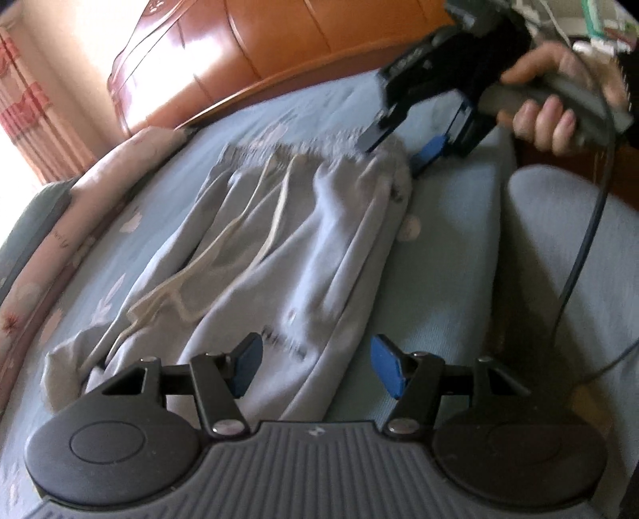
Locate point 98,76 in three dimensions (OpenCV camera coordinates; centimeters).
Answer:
(-128.4, -112.3, 112.1)

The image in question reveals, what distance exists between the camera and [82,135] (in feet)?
5.077

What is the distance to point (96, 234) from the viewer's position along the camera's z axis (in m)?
0.744

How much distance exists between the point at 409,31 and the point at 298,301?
569mm

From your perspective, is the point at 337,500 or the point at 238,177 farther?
the point at 238,177

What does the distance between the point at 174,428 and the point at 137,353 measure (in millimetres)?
192

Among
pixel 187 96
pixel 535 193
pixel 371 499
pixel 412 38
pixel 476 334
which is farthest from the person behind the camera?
pixel 187 96

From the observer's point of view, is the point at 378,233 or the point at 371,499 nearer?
the point at 371,499

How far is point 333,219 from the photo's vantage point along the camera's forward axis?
0.227 m

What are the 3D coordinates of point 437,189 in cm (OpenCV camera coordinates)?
(10.4, -6.7, 23.7)

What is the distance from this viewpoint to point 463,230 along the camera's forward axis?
0.656ft

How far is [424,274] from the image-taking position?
19.3 centimetres

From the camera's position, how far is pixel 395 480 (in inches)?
1.65

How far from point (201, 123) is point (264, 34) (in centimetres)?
46.4

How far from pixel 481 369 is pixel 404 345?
0.296ft

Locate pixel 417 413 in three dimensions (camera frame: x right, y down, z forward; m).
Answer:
(0.024, 0.035, 0.062)

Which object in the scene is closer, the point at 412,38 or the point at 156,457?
the point at 156,457

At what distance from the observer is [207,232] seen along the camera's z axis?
326 millimetres

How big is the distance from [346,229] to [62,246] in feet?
2.850

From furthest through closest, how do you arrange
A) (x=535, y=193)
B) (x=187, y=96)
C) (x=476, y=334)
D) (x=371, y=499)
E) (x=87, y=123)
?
1. (x=87, y=123)
2. (x=187, y=96)
3. (x=535, y=193)
4. (x=476, y=334)
5. (x=371, y=499)

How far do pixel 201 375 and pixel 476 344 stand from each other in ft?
0.469

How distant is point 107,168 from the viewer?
0.755m

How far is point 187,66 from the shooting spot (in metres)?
0.767
